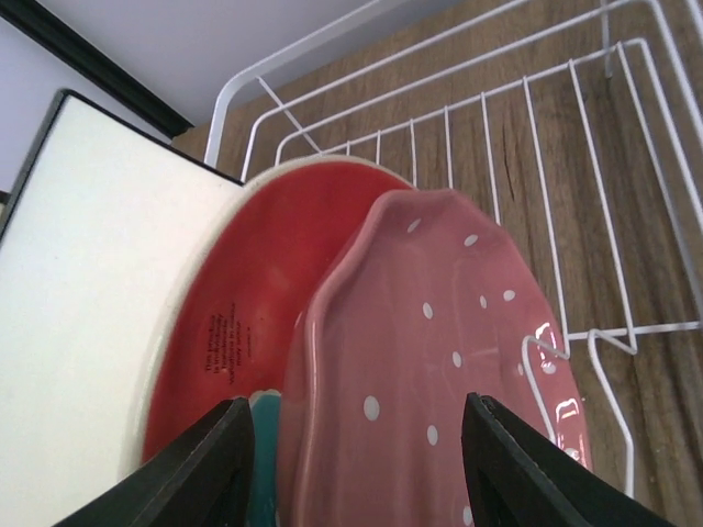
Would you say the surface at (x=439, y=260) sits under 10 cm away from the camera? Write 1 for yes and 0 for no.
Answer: 0
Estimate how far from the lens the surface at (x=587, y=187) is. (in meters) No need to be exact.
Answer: 0.28 m
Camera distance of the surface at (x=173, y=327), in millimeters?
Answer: 95 mm
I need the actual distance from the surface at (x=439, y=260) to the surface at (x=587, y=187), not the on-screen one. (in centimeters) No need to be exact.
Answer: 17 cm
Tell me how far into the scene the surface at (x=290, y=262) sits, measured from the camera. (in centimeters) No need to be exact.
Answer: 14 cm
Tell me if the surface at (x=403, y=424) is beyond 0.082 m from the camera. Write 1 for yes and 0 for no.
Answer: 1
